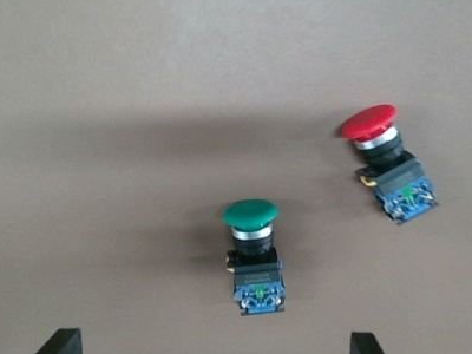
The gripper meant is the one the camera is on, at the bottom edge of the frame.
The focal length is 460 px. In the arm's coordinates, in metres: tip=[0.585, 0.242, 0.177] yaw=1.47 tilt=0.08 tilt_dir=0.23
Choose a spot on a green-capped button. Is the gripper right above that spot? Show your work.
Green-capped button: pixel (249, 216)
Going straight down, the gripper lands at: (226, 218)
Offset right in the picture ≈ 0.016 m
Offset up in the picture ≈ 0.002 m
Picture right, in the arm's axes = (cos(yaw), sin(yaw)) = (cos(1.47), sin(1.47)) = (0.101, 0.995)
Picture up, in the arm's axes = (-sin(yaw), cos(yaw)) = (-0.995, 0.101)
Move = offset right × picture right + offset up × picture up = 0.016 × (0.101, 0.995) + 0.002 × (-0.995, 0.101) = (0.000, 0.016) m
Goal = tip + move = (0.585, 0.242) + (0.000, 0.016) = (0.585, 0.258) m
Length of the move = √(0.000² + 0.016²) = 0.016 m
Lined up (within 0.02 m)? 0.016 < 0.02, so yes
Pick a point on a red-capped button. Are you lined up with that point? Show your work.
Red-capped button: pixel (369, 123)
Going straight down, the gripper lands at: (226, 218)
Offset right in the picture ≈ 0.096 m
Offset up in the picture ≈ 0.066 m
Picture right, in the arm's axes = (cos(yaw), sin(yaw)) = (cos(1.47), sin(1.47)) = (0.101, 0.995)
Picture up, in the arm's axes = (-sin(yaw), cos(yaw)) = (-0.995, 0.101)
Move = offset right × picture right + offset up × picture up = 0.096 × (0.101, 0.995) + 0.066 × (-0.995, 0.101) = (-0.056, 0.102) m
Goal = tip + move = (0.585, 0.242) + (-0.056, 0.102) = (0.529, 0.344) m
Length of the move = √((-0.056)² + 0.102²) = 0.116 m
Lined up (within 0.02 m)? 0.116 ≥ 0.02, so no
